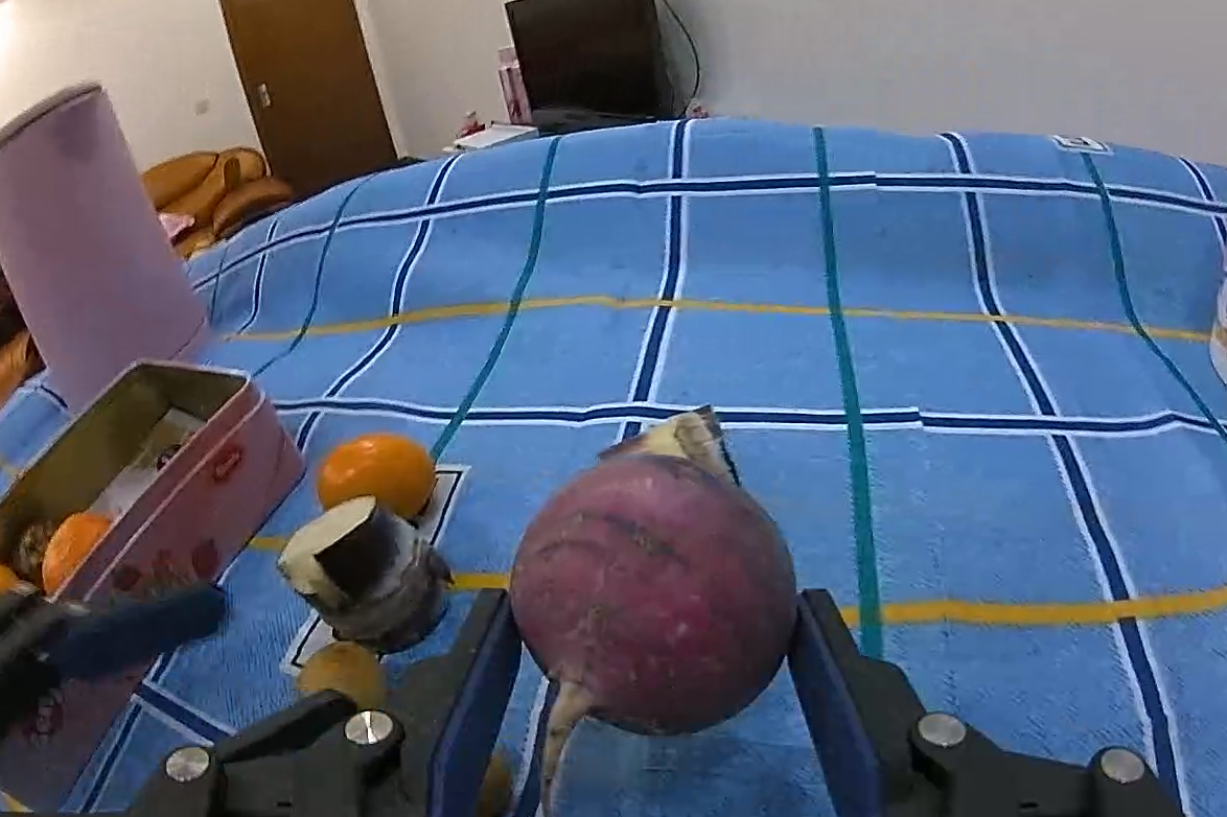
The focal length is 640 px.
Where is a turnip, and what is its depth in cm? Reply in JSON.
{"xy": [651, 579], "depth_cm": 9.5}
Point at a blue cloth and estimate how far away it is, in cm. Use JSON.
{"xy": [1051, 475], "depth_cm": 18.0}
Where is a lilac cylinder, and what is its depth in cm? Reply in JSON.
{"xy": [111, 267], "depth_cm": 30.2}
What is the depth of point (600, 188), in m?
0.334
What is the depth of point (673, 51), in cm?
158.5
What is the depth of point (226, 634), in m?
0.181
